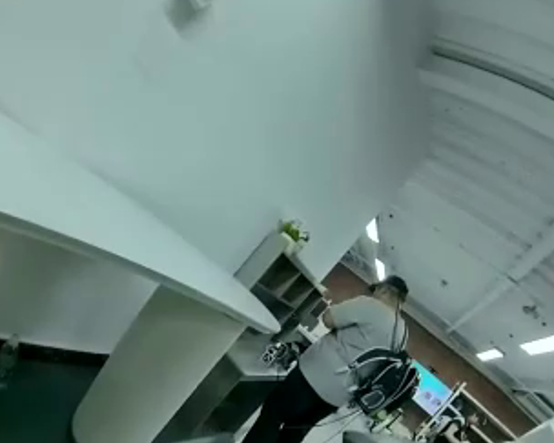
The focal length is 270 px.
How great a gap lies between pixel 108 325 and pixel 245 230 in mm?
728

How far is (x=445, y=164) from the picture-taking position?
2280mm

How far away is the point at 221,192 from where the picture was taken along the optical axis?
1.10 m

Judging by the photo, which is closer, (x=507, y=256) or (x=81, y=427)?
(x=81, y=427)

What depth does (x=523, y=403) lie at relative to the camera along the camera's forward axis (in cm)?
319.9

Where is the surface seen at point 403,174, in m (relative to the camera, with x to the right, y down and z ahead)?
(1.031, -0.424, 2.209)

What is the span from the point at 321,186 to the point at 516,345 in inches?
160.69

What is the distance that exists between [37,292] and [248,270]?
91.5 centimetres

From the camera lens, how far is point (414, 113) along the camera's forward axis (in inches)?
73.15

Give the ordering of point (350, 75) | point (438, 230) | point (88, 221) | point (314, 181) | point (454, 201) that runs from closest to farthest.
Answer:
point (88, 221), point (350, 75), point (314, 181), point (454, 201), point (438, 230)

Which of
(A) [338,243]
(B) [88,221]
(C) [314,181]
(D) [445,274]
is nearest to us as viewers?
(B) [88,221]

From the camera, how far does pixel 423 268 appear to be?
4.01 meters

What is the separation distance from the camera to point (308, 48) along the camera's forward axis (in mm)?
1052

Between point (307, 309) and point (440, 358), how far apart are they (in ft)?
12.94

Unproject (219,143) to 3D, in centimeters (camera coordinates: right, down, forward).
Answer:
(-20.2, -28.3, 99.7)

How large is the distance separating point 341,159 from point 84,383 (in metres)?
1.66

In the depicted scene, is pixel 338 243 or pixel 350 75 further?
pixel 338 243

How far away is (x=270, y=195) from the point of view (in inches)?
51.26

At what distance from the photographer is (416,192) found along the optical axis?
9.469 feet

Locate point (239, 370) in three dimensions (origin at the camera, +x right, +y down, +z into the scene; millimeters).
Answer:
(-177, 674, 1119)

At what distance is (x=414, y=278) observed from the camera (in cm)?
433.6

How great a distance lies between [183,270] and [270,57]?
2.688ft

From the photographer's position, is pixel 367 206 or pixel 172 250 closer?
pixel 172 250
